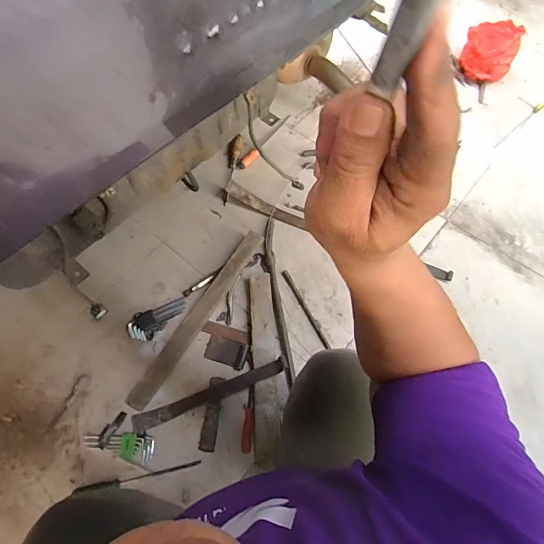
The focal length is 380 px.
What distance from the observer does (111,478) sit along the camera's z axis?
0.822 meters

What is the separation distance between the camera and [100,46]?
15.5 centimetres

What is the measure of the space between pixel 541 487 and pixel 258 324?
2.459ft

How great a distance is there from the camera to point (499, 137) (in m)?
1.244

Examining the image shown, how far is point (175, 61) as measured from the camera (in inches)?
7.02

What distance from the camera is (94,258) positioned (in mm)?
1059

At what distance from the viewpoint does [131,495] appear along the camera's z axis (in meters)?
0.529

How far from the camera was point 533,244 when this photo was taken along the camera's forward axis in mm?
1047

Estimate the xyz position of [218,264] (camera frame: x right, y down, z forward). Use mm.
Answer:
(-149, -22, 1054)

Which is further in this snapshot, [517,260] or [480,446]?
[517,260]

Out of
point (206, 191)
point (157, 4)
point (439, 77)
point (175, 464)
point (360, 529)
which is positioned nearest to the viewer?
point (439, 77)

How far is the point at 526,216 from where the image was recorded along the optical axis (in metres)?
1.098

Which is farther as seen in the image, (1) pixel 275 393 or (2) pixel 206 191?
(2) pixel 206 191

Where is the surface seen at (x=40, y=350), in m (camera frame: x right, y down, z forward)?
(-0.588, 0.199, 0.961)

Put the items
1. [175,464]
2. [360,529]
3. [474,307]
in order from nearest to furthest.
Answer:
[360,529]
[175,464]
[474,307]

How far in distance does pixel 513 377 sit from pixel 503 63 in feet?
3.418

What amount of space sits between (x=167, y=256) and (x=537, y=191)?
1.103m

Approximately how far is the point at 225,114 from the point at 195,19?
0.579 meters

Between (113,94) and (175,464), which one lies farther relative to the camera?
(175,464)

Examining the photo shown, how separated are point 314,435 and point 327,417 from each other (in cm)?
3.4

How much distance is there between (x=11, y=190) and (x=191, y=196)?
1036 mm

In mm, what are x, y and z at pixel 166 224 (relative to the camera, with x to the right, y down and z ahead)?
(-318, -143, 1135)

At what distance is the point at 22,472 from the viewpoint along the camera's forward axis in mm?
836
